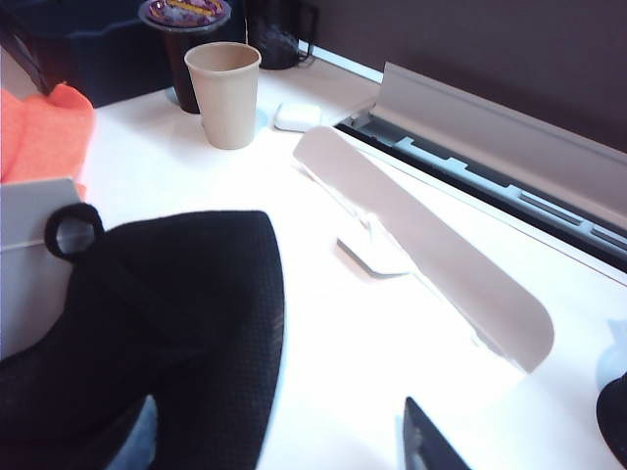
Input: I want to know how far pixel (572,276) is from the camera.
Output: 37.9 cm
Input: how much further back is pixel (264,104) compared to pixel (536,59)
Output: 10.3 cm
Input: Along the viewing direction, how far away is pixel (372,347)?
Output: 31.7 cm
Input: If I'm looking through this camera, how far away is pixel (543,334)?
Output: 33.3 cm
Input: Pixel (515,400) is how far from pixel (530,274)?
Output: 12.3 cm
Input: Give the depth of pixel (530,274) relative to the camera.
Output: 37.7 cm
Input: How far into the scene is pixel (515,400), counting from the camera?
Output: 29.3 cm
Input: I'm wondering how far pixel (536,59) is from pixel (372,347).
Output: 35.6 cm
